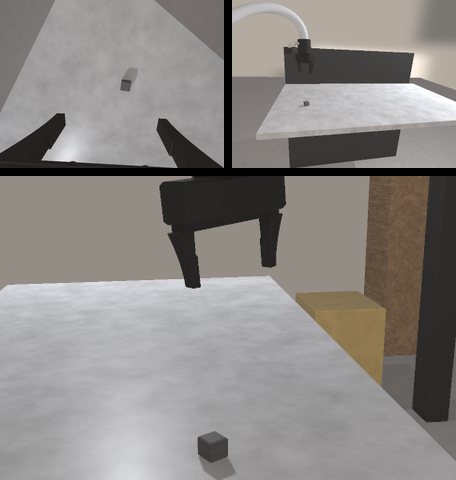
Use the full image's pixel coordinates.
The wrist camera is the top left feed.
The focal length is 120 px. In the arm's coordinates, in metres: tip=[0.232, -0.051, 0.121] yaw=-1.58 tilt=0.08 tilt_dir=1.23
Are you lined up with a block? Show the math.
Block: pixel (125, 85)
Spot straight below the gripper: (119, 77)
Gap right in the picture ≈ 0.017 m
Gap up in the picture ≈ -0.012 m
Picture right, in the arm's axes = (cos(yaw), sin(yaw)) = (cos(-1.58), sin(-1.58)) = (-0.009, -1.000)
Picture up, in the arm's axes = (-sin(yaw), cos(yaw)) = (1.000, -0.009)
Move = gap right × picture right + gap up × picture up = 0.017 × (-0.009, -1.000) + (-0.012) × (1.000, -0.009) = (-0.012, -0.017) m
New position = tip + move = (0.232, -0.051) + (-0.012, -0.017) = (0.220, -0.068) m
Length of the move = √((-0.012)² + (-0.017)²) = 0.021 m
Lined up (within 0.02 m)? 0.021 ≥ 0.02, so no
